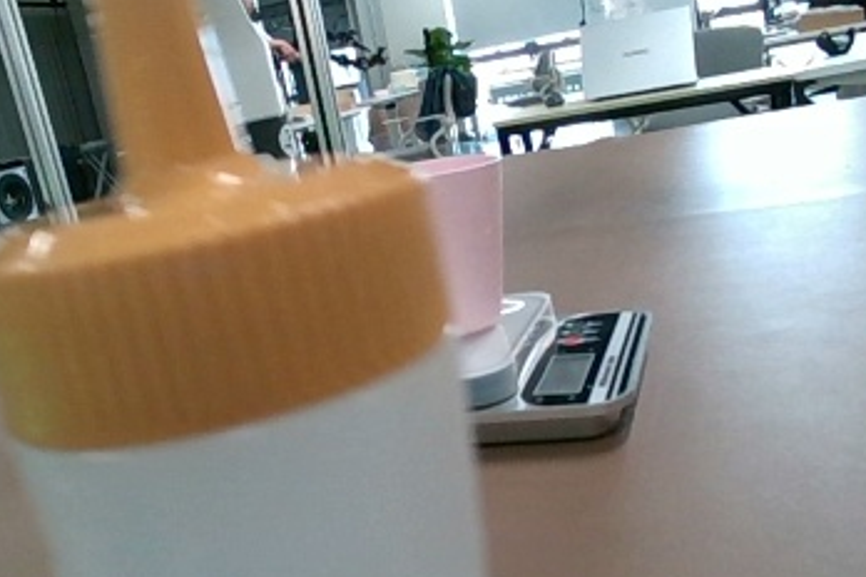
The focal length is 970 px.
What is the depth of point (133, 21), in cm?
10.1
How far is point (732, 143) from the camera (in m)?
1.29
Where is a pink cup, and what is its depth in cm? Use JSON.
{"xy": [466, 182], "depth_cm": 45.2}
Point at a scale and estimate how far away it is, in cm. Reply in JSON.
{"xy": [543, 376], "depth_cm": 45.4}
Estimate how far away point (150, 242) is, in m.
0.08
